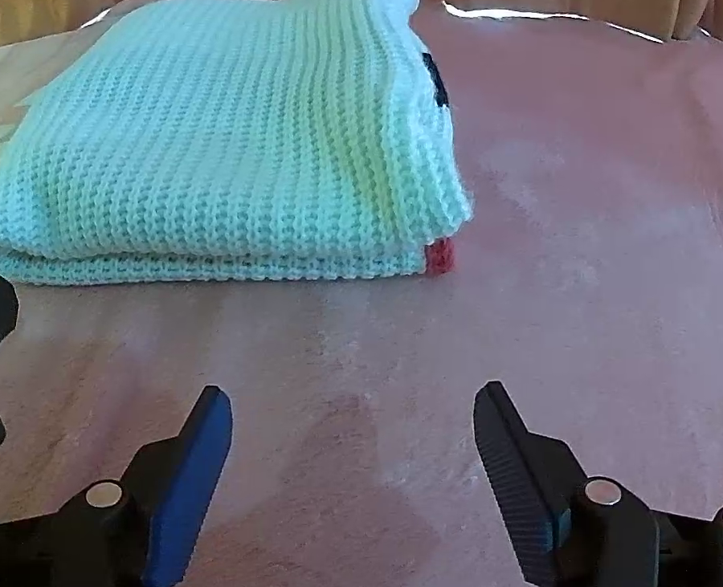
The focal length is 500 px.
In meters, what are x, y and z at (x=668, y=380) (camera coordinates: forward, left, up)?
(0.173, -0.125, -0.036)

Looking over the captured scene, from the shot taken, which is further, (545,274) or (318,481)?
(545,274)

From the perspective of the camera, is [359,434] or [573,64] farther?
[573,64]

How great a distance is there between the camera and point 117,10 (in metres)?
0.44

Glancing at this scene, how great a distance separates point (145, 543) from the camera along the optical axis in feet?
0.22

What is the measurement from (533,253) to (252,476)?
0.501 ft

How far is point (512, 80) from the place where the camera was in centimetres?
32.7

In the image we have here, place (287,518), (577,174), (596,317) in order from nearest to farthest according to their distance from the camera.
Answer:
(287,518) < (596,317) < (577,174)

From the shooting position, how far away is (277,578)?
0.14m

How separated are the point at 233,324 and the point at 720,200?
0.28 metres

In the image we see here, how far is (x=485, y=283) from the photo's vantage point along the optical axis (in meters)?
0.21

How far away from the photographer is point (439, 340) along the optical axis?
0.19 m

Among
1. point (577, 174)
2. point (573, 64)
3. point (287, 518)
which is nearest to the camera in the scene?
point (287, 518)

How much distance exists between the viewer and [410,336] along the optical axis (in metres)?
0.19

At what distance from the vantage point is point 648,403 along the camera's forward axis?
0.547 feet

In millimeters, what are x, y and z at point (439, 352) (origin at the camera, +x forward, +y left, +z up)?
(189, -30, -23)

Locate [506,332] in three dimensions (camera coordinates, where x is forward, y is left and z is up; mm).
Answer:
(192, -58, -16)

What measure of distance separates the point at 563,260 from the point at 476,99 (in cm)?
14.8

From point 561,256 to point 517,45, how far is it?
251 millimetres

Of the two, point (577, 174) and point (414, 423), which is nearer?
point (414, 423)

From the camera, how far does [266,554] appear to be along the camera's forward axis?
0.464 feet

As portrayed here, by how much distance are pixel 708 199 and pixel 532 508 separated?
0.26m

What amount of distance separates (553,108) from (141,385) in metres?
0.30
